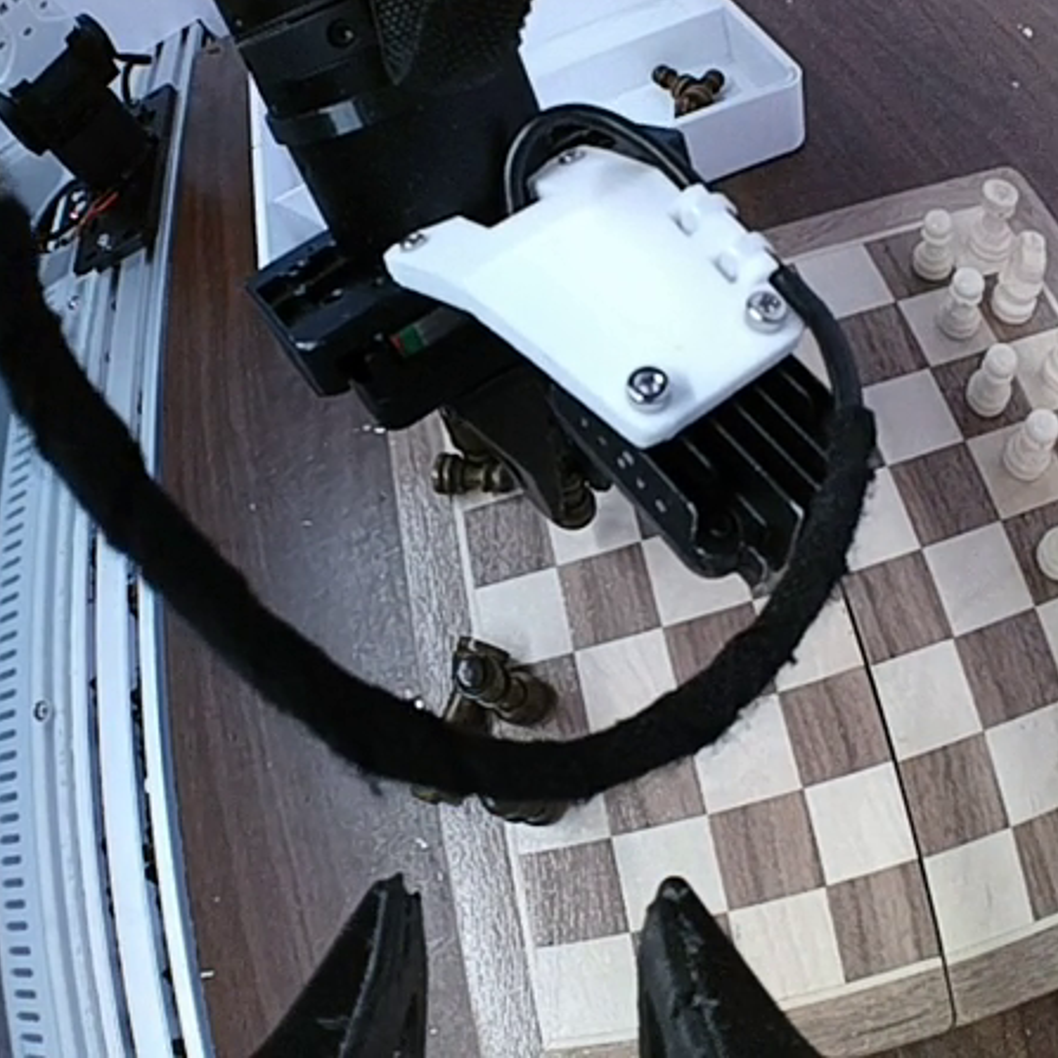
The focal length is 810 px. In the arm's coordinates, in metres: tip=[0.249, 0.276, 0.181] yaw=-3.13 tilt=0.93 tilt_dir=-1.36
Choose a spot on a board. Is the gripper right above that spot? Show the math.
Board: at (900, 834)
Going straight down, the gripper lands at: (670, 887)
Offset right in the image ~ 0.072 m
Offset up in the image ~ 0.008 m
Image right, in the arm's axes = (cos(yaw), sin(yaw)) = (cos(-3.13), sin(-3.13)) = (-1.000, -0.012)
Image up, in the arm's axes = (-sin(yaw), cos(yaw)) = (0.012, -1.000)
Move = offset right * image right + offset up * image up = 0.072 * (-1.000, -0.012) + 0.008 * (0.012, -1.000) = (-0.072, -0.009) m
Target = tip + move = (0.249, 0.276) + (-0.072, -0.009) = (0.177, 0.267) m
Length of the move = sqrt((-0.072)**2 + (-0.009)**2) = 0.073 m
Lined up (within 0.02 m)? 0.073 >= 0.02, so no
